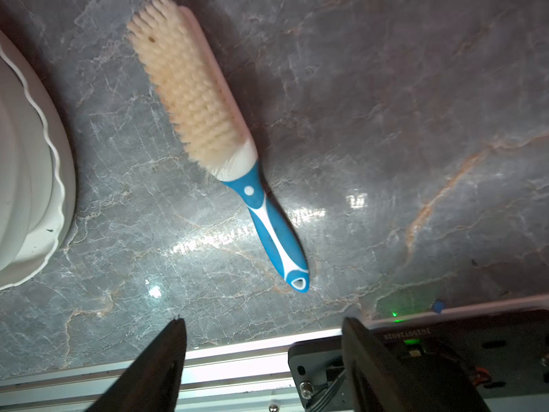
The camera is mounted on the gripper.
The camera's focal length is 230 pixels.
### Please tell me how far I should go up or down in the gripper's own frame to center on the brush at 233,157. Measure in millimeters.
up: 50 millimeters

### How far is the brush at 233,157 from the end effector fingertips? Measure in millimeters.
85 millimeters

